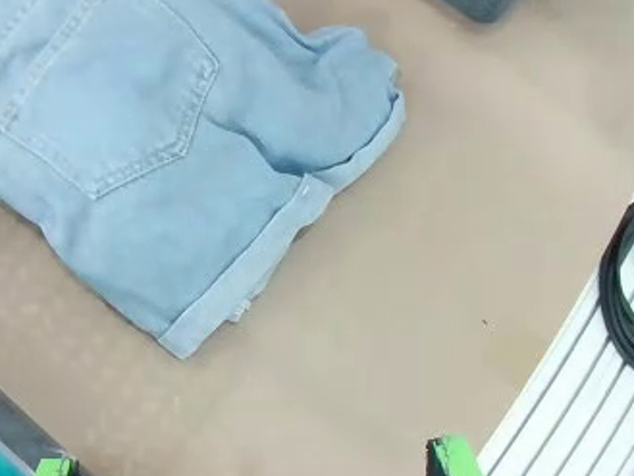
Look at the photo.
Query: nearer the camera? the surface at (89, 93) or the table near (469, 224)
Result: the surface at (89, 93)
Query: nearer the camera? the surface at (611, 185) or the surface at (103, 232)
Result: the surface at (103, 232)
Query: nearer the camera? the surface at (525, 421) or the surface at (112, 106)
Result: the surface at (112, 106)
